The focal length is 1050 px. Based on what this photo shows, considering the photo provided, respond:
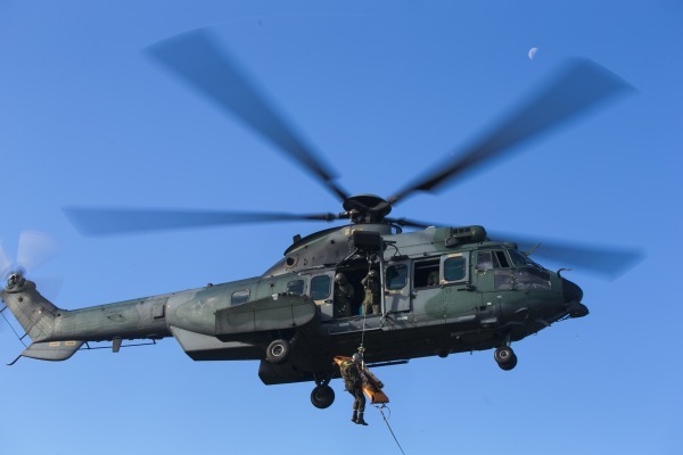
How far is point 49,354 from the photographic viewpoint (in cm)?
2278

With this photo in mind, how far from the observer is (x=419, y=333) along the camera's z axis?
19.0 meters

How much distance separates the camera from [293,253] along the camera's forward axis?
20.9 m

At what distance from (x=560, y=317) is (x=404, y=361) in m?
3.14

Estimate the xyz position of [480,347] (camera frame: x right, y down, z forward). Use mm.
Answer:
(2567, 2211, 19328)

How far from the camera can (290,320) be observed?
63.1 ft

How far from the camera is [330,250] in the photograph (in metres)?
20.3

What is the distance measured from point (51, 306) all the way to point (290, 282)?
642cm

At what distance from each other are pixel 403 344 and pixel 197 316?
423 cm

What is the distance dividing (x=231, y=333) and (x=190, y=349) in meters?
1.37

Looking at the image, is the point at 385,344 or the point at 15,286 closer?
the point at 385,344

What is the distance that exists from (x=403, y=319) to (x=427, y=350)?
1115 mm

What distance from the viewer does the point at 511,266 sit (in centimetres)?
1908

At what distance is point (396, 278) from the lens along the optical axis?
19453 millimetres

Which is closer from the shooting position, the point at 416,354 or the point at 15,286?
the point at 416,354

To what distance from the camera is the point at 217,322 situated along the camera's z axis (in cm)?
1994

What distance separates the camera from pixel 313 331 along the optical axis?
19344 millimetres

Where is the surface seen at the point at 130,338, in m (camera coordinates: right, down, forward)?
(-4.42, 2.32, 21.98)

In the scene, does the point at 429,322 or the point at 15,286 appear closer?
the point at 429,322

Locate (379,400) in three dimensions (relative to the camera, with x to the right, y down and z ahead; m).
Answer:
(0.65, 2.96, 17.88)

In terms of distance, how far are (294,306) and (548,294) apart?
459 cm
